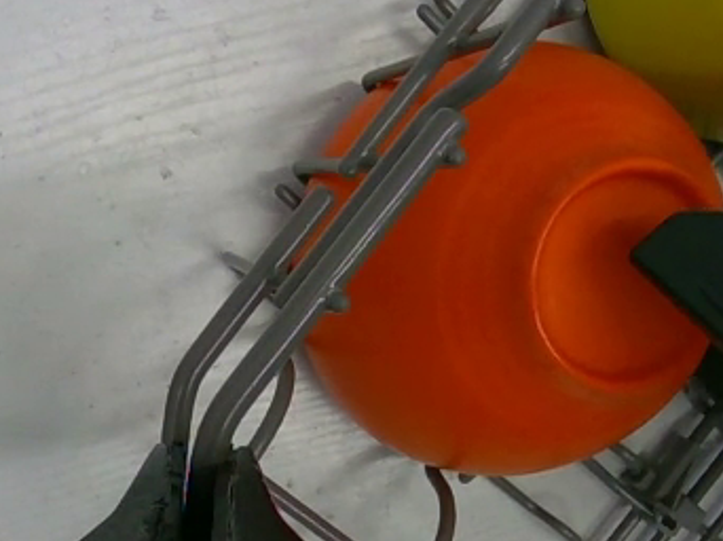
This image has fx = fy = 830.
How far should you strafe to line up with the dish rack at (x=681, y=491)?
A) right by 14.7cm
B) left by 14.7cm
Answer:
A
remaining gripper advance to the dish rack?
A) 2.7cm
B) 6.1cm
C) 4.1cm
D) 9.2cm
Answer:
B
